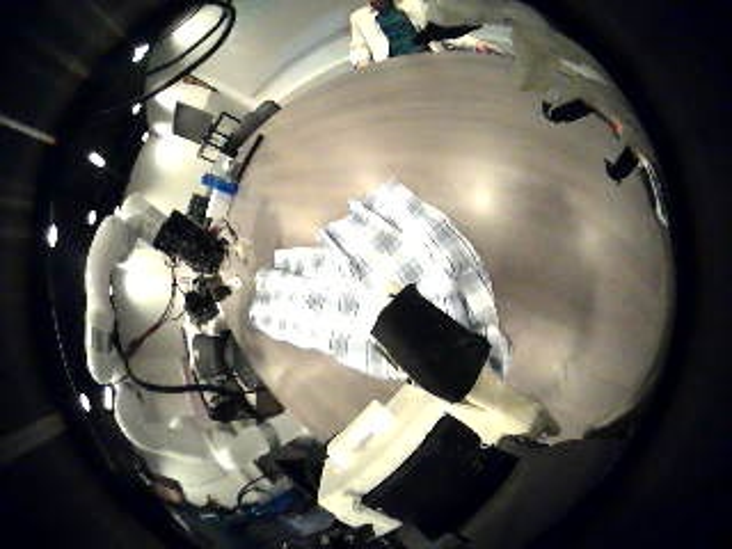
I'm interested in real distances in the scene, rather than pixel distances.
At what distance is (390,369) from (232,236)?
40.4 centimetres

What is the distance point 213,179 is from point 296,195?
676 mm

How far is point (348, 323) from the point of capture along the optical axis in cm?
27.4

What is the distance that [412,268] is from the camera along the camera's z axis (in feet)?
0.80

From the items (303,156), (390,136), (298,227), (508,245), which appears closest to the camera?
(508,245)

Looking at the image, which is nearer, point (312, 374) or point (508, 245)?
point (508, 245)

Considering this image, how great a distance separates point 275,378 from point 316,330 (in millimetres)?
280

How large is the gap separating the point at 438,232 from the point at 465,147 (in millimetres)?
171

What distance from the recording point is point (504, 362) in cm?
15.8

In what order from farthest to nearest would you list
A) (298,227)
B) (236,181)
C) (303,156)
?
1. (236,181)
2. (303,156)
3. (298,227)

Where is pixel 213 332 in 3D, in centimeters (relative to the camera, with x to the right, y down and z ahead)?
(-132.0, 56.6, 120.6)

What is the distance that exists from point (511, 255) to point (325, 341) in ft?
1.04

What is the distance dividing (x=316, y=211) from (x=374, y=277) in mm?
233

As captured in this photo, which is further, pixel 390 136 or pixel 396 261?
pixel 390 136

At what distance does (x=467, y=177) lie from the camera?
8.81 inches

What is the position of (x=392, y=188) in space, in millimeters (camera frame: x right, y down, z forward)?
(56, -141, 278)

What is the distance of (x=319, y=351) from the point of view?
338mm

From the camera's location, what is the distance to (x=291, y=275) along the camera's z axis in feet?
1.17

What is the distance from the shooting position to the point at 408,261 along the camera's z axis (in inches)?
9.74

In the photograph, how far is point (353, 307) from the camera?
27.7cm

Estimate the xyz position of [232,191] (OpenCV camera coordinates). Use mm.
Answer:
(-716, -444, 773)

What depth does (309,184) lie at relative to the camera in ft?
1.40
